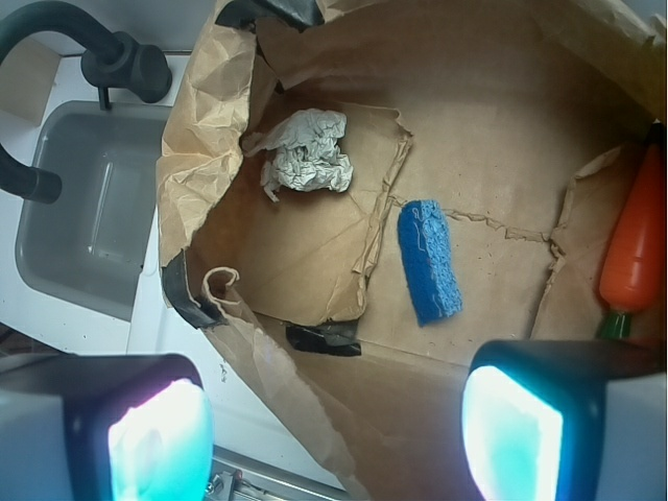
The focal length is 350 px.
<question>Would lifting the orange carrot straight up in the picture leave it on the right side of the image?</question>
<answer>Yes.</answer>
<question>If the robot finishes with the blue sponge and moves on to the crumpled paper ball, is its sideways motion in the image to the left or right?</question>
<answer>Left.</answer>
<question>Which way in the image would the crumpled paper ball need to slide to cover the orange carrot, left or right?</question>
<answer>Right.</answer>
<question>If you ran np.flipud on the photo, which side would the paper bag at column 199, row 125 appear on, right or left?</question>
<answer>Left.</answer>
